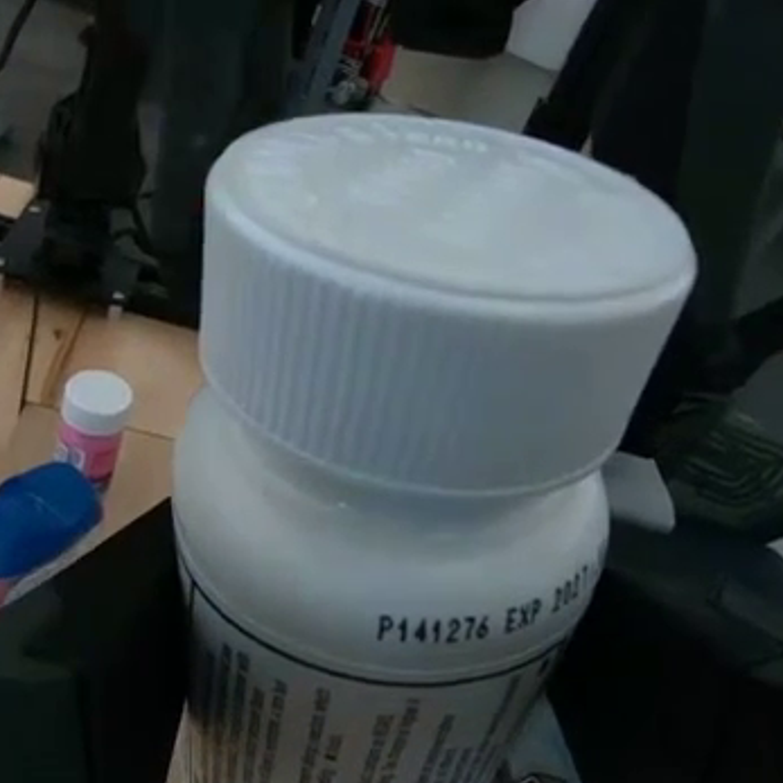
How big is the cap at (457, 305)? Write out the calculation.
Physical span ≈ 4.0 cm
Endpoints: (205, 280), (669, 327)
Span in pixels = √((669 - 205)² + (327 - 280)²) = 466 px
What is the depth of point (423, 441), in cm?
6.1
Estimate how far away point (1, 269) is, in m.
0.646
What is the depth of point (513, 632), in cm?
7.1
